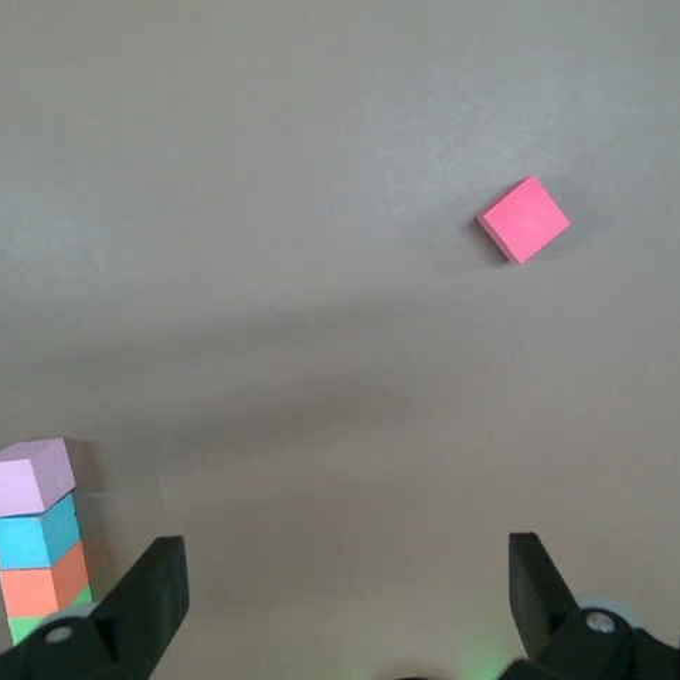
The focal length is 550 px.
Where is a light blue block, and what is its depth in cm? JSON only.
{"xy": [31, 541], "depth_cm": 59.3}
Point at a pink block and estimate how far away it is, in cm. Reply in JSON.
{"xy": [522, 220], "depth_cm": 51.2}
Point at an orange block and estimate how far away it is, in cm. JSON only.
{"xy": [34, 591], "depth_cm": 60.7}
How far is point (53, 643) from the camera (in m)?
0.100
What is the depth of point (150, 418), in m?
0.629
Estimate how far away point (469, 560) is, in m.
0.653
